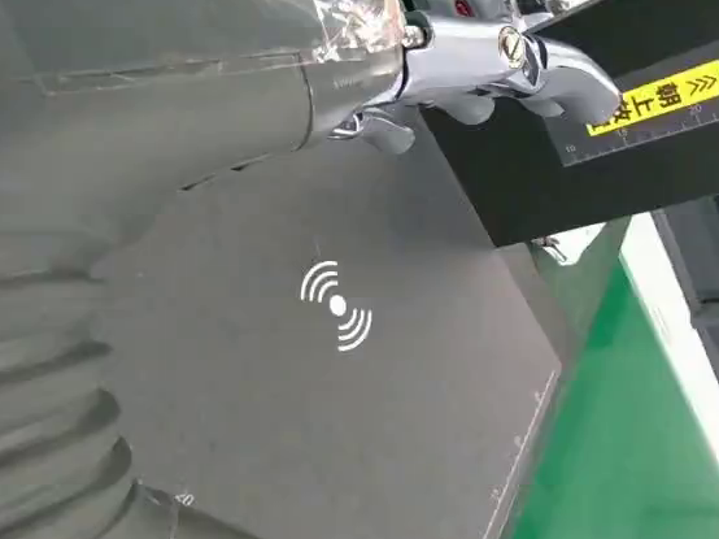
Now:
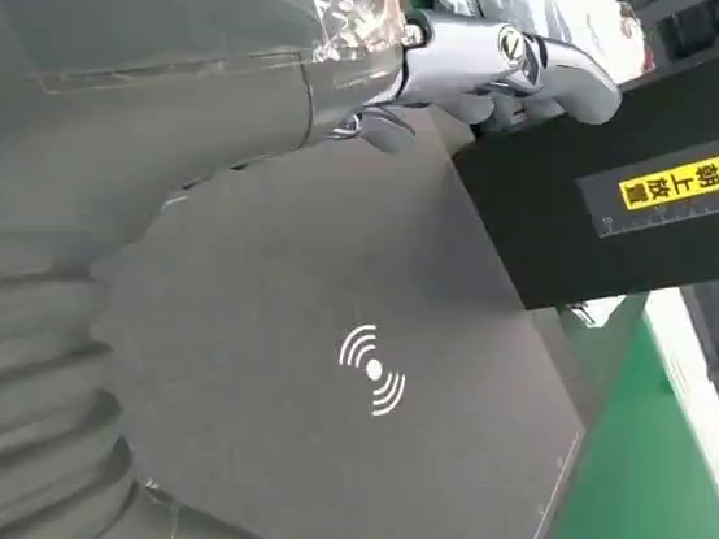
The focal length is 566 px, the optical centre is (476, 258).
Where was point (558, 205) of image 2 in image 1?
[521, 137]
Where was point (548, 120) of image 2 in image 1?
hidden
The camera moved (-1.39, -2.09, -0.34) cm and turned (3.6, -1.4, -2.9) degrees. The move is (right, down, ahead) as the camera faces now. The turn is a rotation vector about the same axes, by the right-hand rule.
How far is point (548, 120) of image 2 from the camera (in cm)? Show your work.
Same point in image 1: hidden, so can't triangulate
Depth: about 38.2 cm
